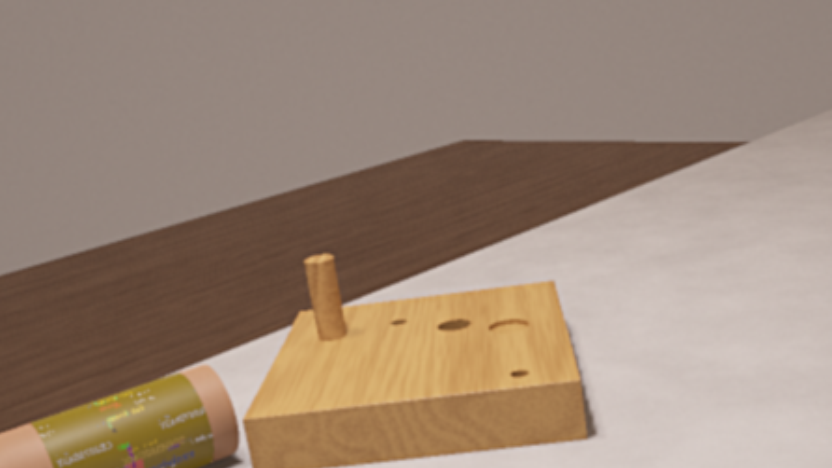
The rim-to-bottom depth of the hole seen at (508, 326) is 3 mm.
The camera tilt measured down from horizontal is 13 degrees.
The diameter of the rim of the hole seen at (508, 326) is 24 mm.
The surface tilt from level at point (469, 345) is 0 degrees.
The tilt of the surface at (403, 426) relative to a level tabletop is 90 degrees.
